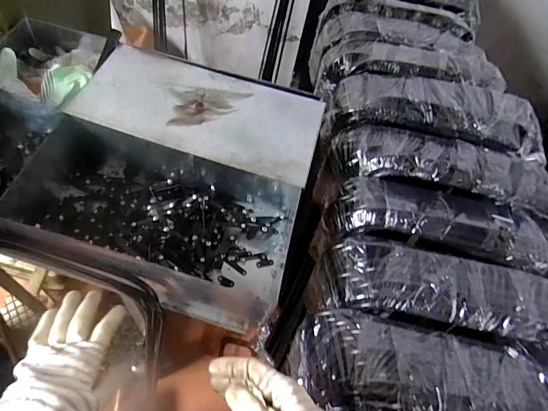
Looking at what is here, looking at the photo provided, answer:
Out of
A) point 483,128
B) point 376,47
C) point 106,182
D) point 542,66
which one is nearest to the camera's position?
point 106,182

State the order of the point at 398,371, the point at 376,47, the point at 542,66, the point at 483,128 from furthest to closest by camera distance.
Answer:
1. the point at 542,66
2. the point at 376,47
3. the point at 483,128
4. the point at 398,371

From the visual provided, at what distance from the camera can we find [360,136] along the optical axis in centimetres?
68.9

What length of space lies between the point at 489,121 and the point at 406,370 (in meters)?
0.491

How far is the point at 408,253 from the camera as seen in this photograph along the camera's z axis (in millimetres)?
556

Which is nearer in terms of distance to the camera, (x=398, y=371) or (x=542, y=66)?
(x=398, y=371)

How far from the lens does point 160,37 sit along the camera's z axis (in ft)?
5.223

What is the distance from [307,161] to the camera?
0.597m

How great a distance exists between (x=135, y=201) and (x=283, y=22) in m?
1.194

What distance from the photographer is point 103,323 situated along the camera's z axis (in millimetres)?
371

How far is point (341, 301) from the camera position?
54.9 centimetres

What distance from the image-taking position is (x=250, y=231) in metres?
0.649

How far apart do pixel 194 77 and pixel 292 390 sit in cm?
53.2

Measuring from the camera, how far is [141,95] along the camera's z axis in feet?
1.989

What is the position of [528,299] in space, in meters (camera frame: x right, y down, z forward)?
(0.331, 0.123, 0.544)

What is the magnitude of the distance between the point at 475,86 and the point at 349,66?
0.812ft

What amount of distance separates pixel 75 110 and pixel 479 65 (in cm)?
80.2

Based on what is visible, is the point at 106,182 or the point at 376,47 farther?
the point at 376,47

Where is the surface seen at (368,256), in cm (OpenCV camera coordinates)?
(13.1, 7.2, 55.4)

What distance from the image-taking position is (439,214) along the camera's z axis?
0.594m

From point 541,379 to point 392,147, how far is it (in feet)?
1.195

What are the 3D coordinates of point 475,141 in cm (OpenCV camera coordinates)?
(35.0, -11.5, 70.7)

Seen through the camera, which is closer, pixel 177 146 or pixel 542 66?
pixel 177 146
